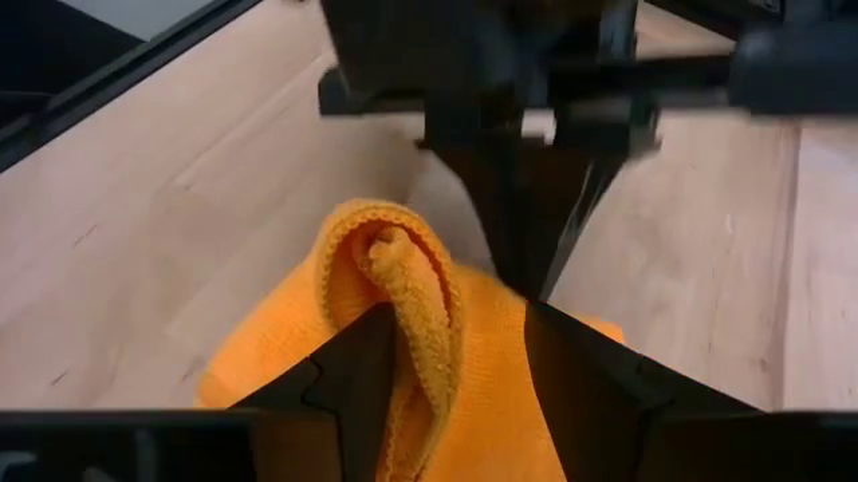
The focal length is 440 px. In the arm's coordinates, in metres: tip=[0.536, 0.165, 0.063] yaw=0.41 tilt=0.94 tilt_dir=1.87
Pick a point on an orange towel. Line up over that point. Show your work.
Orange towel: pixel (465, 433)
Spot straight below the gripper: (463, 323)
Error right in the image ≈ 0.013 m
Error up in the image ≈ -0.017 m
Image right, in the arm's axes = (cos(yaw), sin(yaw)) = (cos(0.41), sin(0.41)) = (0.917, 0.399)
Image up, in the arm's axes = (-sin(yaw), cos(yaw)) = (-0.399, 0.917)
Move = error right · image right + error up · image up = 0.013 · (0.917, 0.399) + (-0.017) · (-0.399, 0.917) = (0.019, -0.010) m
Target = tip + move = (0.536, 0.165) + (0.019, -0.010) = (0.555, 0.155) m
Length of the move = √(0.019² + (-0.010)²) = 0.021 m
Lined up before moving (within 0.02 m)? 0.021 ≥ 0.02, so no
